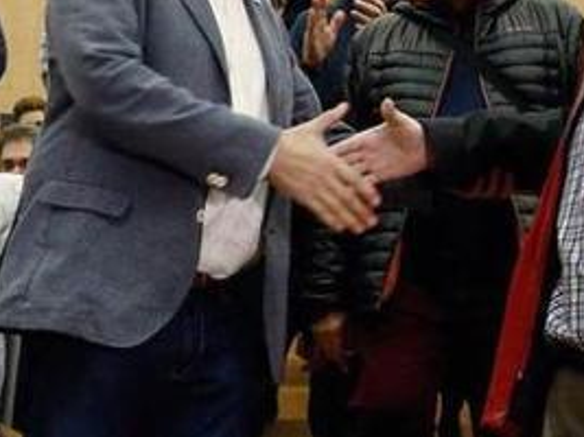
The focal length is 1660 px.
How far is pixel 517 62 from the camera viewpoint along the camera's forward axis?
98.1 inches

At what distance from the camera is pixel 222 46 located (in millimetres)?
2077

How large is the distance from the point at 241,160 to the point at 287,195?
0.07m

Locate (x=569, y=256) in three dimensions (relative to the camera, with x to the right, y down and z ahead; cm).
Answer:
(30, 4, 180)

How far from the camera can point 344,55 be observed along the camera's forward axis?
10.0 ft

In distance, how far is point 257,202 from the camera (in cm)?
204

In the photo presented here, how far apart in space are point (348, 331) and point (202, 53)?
0.63 metres

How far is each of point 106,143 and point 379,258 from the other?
641mm

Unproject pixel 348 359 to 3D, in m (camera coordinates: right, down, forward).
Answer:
(0.09, 0.22, 2.54)

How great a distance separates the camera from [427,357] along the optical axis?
2488 millimetres

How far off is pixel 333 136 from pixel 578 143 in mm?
504

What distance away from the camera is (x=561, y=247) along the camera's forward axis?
5.97ft

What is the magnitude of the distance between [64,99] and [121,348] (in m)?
0.34

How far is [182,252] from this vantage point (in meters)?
1.94

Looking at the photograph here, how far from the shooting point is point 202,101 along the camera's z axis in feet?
6.31

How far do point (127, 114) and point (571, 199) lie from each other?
51 centimetres

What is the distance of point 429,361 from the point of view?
8.17ft

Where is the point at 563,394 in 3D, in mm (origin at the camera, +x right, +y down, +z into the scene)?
(291, 189, 1781)
